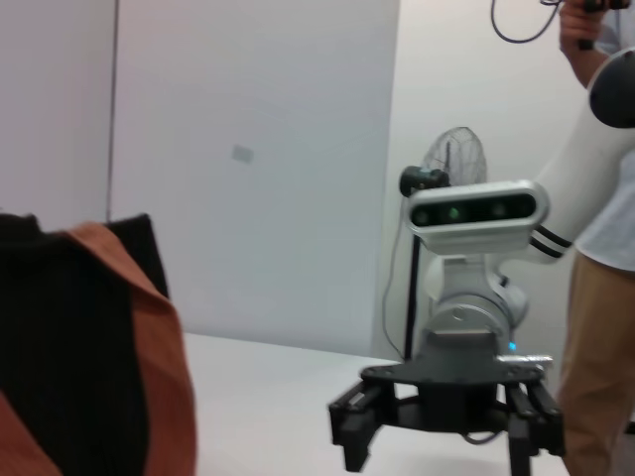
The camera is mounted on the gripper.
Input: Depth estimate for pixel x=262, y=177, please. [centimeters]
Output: It's about 86.9 centimeters away.
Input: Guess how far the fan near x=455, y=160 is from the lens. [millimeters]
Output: That's 2135 millimeters.
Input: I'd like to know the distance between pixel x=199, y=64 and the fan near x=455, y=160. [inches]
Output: Best guess: 56.3 inches.
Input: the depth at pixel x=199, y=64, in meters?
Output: Its depth is about 0.873 meters.
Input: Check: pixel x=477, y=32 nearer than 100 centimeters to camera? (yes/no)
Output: No.
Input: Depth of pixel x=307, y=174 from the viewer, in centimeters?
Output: 85.6 centimeters or so.
